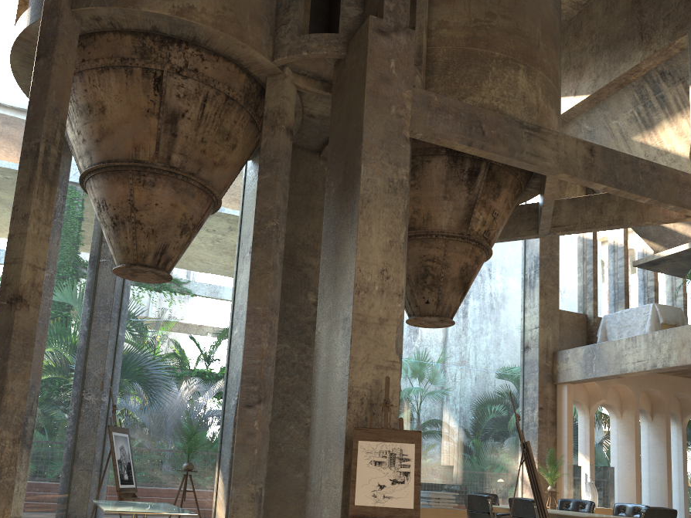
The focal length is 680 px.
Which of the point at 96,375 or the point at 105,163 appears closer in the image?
the point at 105,163

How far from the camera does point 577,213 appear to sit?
12724 mm

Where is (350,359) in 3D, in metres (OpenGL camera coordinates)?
(0.06, -1.09, -7.30)

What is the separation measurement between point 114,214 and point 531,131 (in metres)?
6.11

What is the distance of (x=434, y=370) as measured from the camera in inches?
2022

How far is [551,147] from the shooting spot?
1054cm

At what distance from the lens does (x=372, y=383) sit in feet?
24.1

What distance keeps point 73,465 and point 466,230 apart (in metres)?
7.55

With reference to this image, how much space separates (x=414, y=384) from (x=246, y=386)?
153ft

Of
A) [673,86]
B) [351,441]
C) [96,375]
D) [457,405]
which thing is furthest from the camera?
[457,405]

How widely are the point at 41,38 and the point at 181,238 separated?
2.90m

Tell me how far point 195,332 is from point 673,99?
43.0 m

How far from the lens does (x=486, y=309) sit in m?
59.1

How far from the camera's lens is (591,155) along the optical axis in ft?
35.6

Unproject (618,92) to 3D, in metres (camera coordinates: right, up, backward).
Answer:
(5.75, 3.46, -15.01)

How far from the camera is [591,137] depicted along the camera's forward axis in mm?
15968

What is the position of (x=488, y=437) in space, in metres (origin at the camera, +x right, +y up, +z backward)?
(11.84, -14.65, -54.72)

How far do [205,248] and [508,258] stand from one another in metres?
27.1

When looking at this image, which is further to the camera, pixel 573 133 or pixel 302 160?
pixel 573 133

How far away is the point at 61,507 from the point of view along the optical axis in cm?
3404

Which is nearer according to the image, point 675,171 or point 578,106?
point 675,171

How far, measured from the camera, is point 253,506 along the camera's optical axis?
7.82m

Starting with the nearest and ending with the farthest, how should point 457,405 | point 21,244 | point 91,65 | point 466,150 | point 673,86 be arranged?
point 21,244, point 91,65, point 466,150, point 673,86, point 457,405
